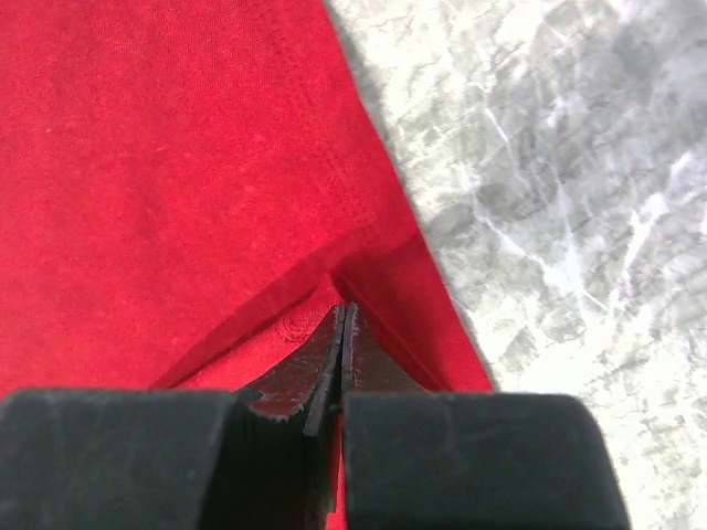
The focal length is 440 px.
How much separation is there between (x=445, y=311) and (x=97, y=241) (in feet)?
0.514

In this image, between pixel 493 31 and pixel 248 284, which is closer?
pixel 493 31

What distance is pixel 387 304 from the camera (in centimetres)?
17.9

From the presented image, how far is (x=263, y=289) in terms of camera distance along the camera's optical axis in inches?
7.45

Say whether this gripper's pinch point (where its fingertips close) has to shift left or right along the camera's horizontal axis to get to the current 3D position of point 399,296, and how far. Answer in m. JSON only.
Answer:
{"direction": "right", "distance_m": 0.020}

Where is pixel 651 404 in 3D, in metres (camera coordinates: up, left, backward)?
(-0.059, -0.120, -0.178)

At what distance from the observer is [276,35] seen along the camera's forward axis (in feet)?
0.489

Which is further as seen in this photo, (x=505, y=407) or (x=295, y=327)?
(x=295, y=327)

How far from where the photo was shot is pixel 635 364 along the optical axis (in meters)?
0.172

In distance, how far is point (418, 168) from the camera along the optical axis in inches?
6.24

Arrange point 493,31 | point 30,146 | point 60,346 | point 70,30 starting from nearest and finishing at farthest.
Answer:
1. point 493,31
2. point 70,30
3. point 30,146
4. point 60,346

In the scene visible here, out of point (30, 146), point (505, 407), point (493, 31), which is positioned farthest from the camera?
point (30, 146)

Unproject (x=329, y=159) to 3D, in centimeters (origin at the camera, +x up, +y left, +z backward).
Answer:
(3.8, 1.2, -16.2)

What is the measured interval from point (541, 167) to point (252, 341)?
141 mm

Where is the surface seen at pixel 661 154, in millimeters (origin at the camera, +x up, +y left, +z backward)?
(36, -99, -143)

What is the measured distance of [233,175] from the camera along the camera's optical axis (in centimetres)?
17.1

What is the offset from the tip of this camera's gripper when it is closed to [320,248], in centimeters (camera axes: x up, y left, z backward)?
(2.4, 1.1, -2.7)

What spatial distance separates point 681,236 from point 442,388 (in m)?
0.107

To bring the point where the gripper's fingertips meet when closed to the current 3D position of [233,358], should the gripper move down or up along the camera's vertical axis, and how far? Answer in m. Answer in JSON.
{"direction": "down", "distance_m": 0.027}

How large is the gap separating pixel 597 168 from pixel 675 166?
2.4 centimetres

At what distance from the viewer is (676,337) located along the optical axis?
0.542 ft

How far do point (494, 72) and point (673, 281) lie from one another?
0.100 meters

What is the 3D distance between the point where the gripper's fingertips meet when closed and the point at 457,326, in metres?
0.054

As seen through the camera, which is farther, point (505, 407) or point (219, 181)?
point (219, 181)

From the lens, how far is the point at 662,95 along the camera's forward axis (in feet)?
0.447

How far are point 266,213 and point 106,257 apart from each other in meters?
0.083

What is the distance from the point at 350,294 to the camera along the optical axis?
180 millimetres
